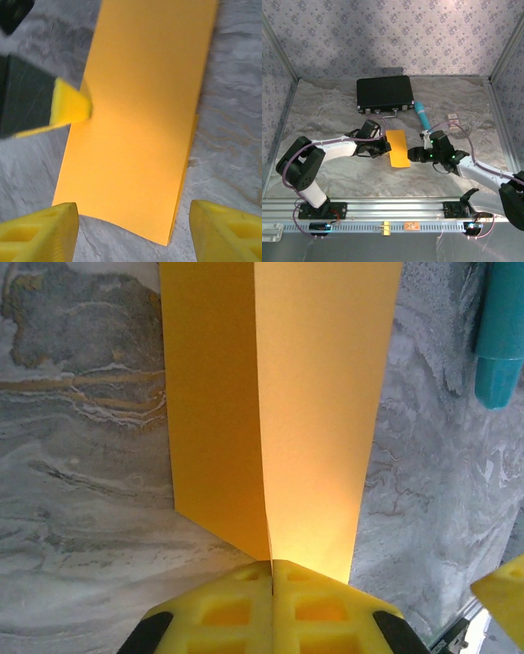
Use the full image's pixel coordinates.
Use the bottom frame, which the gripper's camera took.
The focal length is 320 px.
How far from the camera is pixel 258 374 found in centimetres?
7.3

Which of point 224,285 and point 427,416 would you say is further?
point 427,416

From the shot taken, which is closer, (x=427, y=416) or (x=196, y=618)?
(x=196, y=618)

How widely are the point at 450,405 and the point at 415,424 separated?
4.6cm

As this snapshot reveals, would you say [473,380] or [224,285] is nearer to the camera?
[224,285]

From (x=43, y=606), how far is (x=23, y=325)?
2.77 inches

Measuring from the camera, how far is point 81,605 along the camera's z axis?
0.091 meters

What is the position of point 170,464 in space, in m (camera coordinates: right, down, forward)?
(-0.029, 0.002, 0.097)

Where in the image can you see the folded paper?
(279,409)

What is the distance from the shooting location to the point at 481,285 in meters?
0.197

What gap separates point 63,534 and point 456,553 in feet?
1.179

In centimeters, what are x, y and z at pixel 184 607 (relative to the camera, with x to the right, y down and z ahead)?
(-1.7, 3.0, 6.5)

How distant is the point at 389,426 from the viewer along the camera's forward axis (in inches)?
6.78

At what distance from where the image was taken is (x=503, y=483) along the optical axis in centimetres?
37.7

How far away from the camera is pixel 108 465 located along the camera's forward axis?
85mm

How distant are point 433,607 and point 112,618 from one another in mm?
340

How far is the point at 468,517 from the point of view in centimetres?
32.0

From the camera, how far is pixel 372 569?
0.209m
